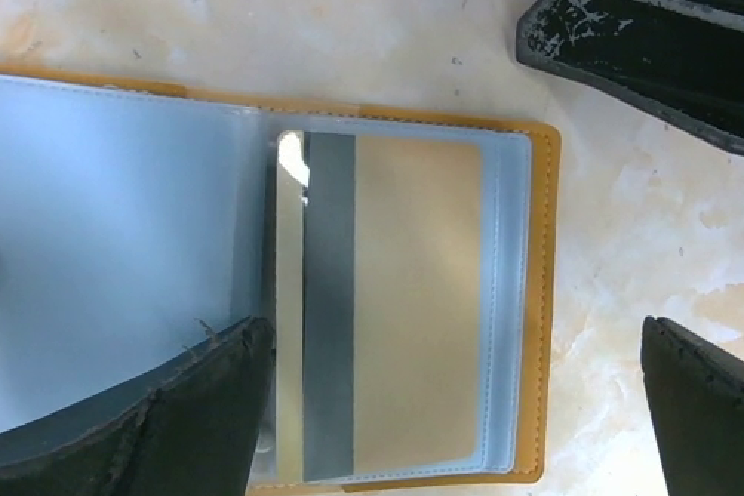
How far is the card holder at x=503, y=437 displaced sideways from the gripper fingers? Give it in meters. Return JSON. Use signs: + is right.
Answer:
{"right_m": 0.013}
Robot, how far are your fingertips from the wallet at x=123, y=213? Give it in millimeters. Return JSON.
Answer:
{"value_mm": 80}
